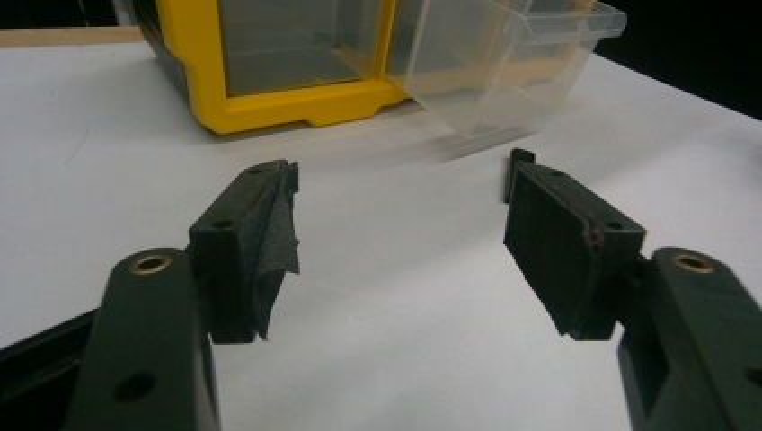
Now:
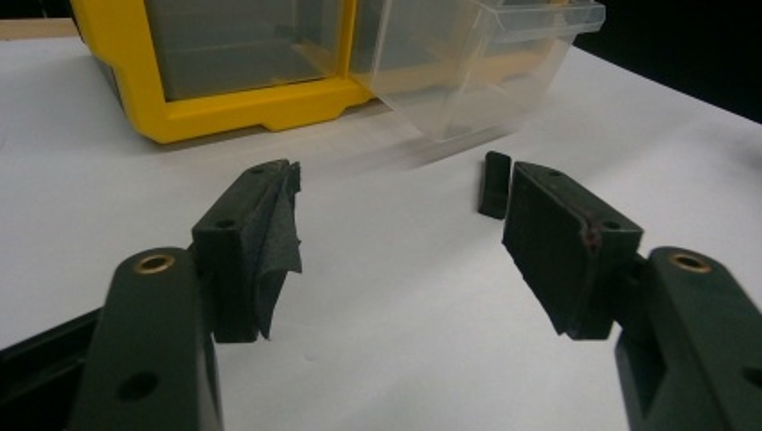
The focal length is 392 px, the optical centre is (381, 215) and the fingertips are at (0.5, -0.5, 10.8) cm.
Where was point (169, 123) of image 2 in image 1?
[228, 116]
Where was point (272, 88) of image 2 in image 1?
[315, 88]
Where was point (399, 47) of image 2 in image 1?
[430, 52]
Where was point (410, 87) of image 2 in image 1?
[441, 88]
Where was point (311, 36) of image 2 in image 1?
[349, 42]
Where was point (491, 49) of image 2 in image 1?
[518, 53]
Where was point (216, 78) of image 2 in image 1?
[268, 77]
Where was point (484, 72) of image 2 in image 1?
[510, 76]
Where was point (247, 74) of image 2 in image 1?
[293, 74]
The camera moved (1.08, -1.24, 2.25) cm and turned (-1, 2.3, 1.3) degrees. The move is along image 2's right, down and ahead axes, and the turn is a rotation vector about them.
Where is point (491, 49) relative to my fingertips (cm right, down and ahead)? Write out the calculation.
In image 1: (518, 53)
Lens distortion: small
Corrected for the turn = (518, 53) rotated by (1, -2.3, -1.3) degrees = (498, 44)
Shift in x = 498 - 491 = 7 px, too small to triangulate
Depth by eye: about 20.7 cm
Right of the camera: about 5.9 cm
Down from the camera: about -8.9 cm
Offset = (right, down, depth) - fingertips = (5.9, -8.9, 20.7) - (0.5, -0.5, 10.8) = (5.4, -8.4, 9.9) cm
Would closing now pinch that exact spot? no
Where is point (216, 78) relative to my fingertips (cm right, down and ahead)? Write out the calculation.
In image 1: (268, 77)
Lens distortion: small
Corrected for the turn = (268, 77) rotated by (1, -2.3, -1.3) degrees = (247, 70)
Shift in x = 247 - 216 = 31 px
Pixels from centre = 247 - 381 = -134 px
Depth = (focal length * move right - pixels from centre * move ahead) / shift = (392 * 1.08 - (-134) * 2.25) / 31 = (423.36 - (-301.5)) / 31 = 724.86 / 31 = 23.4 cm
Right of the camera = (x - centre x) * depth / focal length = (216 - 381) * 23.4 / 392 = -9.8 cm
Down from the camera = (y - centre y) * depth / focal length = (78 - 215) * 23.4 / 392 = -8.2 cm
Offset = (right, down, depth) - fingertips = (-9.8, -8.2, 23.4) - (0.5, -0.5, 10.8) = (-10.3, -7.7, 12.6) cm
Would closing now pinch that exact spot? no
